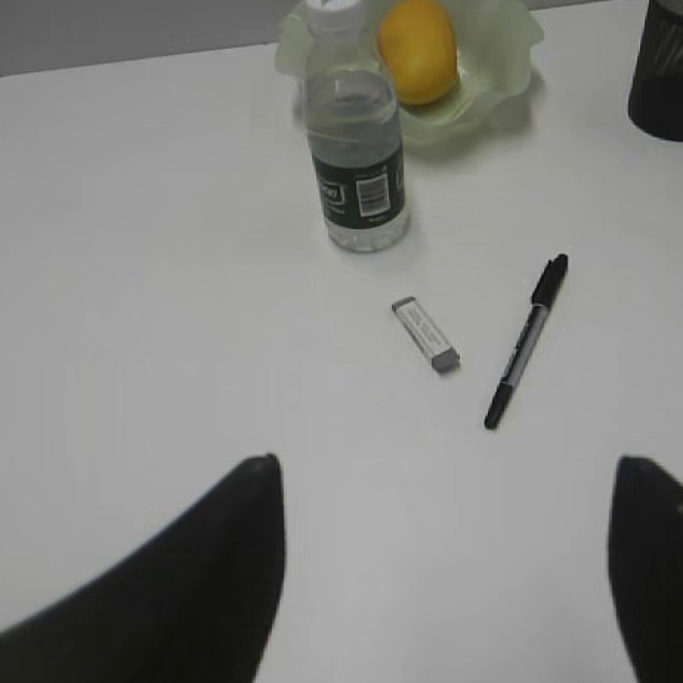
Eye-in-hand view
Input: Which way should I jog the tool to line it up with the bottle, left or right?
Output: Left.
Input: How far ahead of the fingertips, along the approach axis, is the bottle? No need to be exact.
Output: 13 inches.
